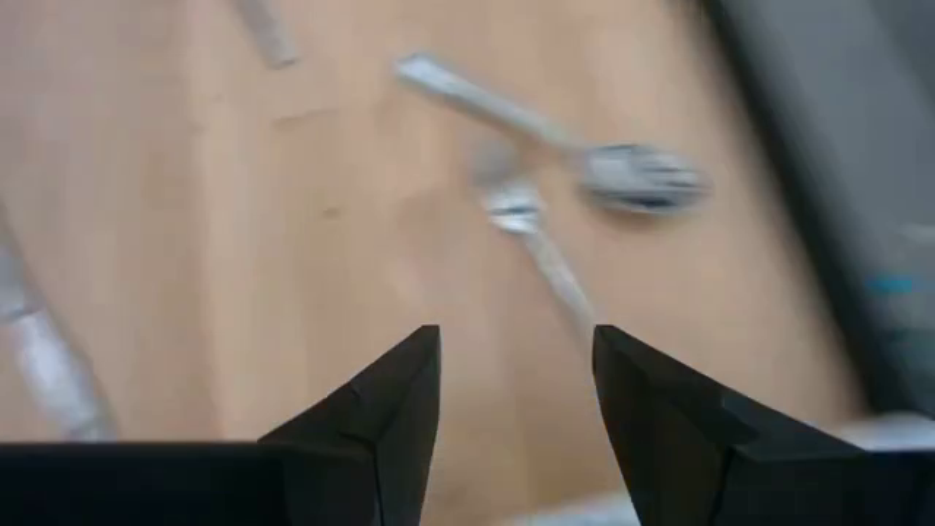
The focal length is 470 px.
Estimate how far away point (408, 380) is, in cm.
7.6
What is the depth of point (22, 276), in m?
0.250
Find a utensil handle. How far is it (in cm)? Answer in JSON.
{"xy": [420, 70], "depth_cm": 28.2}
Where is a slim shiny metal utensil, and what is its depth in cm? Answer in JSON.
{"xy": [637, 180], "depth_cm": 24.1}
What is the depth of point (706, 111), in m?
0.271
